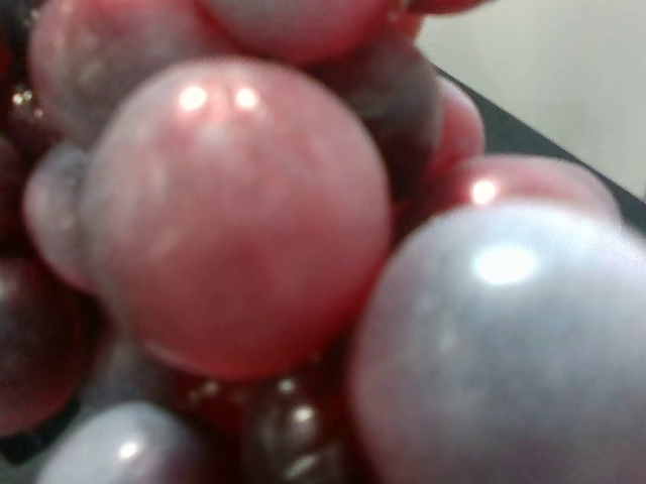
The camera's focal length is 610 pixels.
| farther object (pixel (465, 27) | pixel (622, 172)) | Pixel (465, 27) |
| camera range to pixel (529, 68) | 550 millimetres |
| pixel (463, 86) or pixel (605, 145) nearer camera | Pixel (605, 145) |
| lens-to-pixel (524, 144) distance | 562 millimetres |
